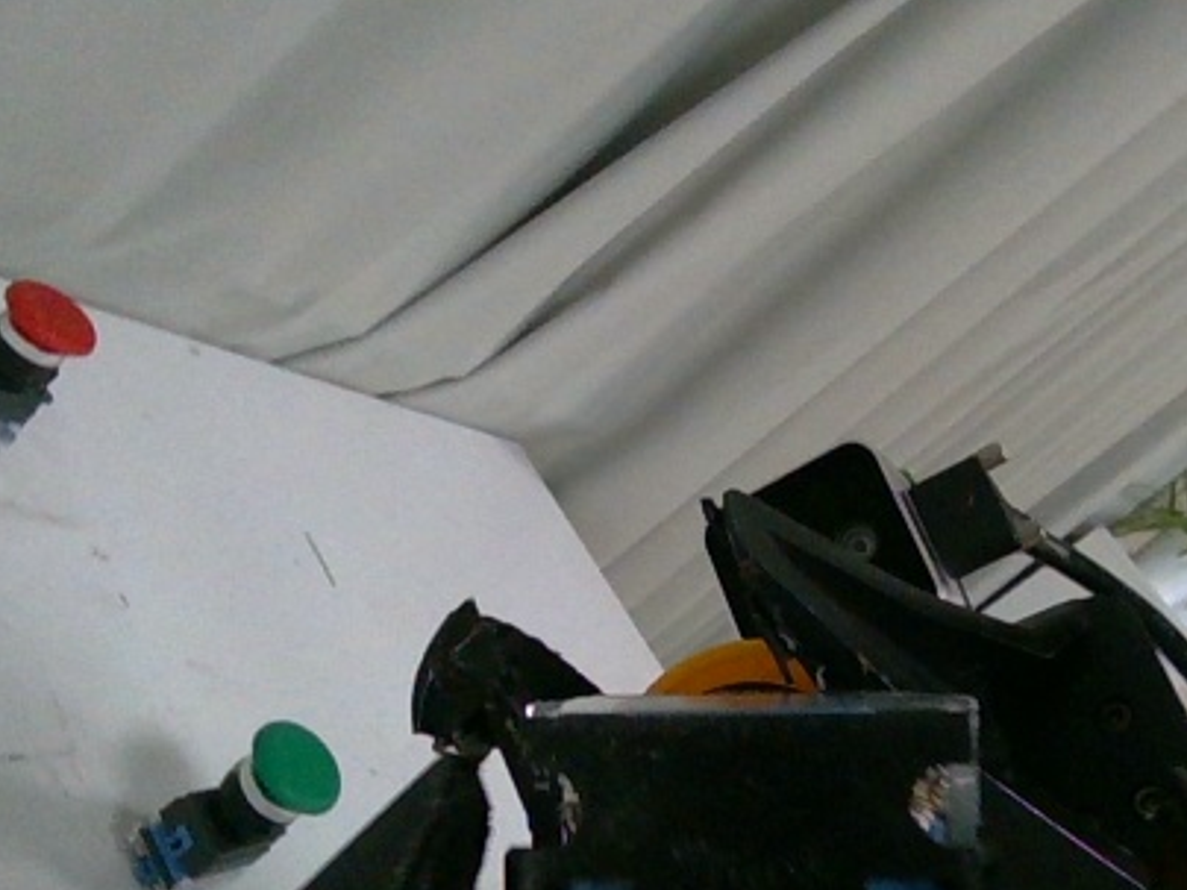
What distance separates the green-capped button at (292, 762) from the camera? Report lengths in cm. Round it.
42 centimeters
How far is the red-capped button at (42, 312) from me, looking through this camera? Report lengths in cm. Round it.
46 centimeters
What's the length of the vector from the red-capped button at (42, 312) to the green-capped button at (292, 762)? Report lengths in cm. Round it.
21 centimeters
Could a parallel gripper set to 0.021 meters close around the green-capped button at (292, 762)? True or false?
False
